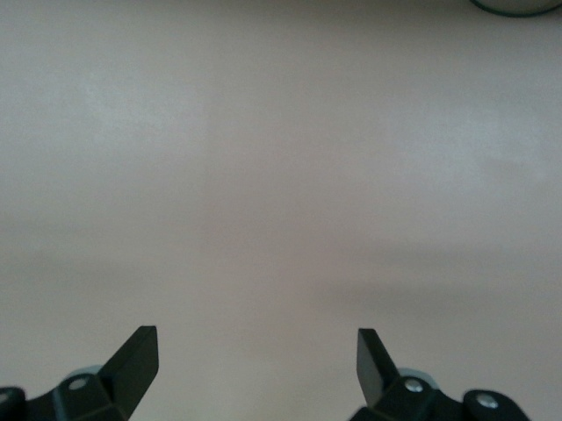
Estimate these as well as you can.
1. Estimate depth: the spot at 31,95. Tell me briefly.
54.3 cm.
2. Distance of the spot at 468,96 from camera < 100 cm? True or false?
true
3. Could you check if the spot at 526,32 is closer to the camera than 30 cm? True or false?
false
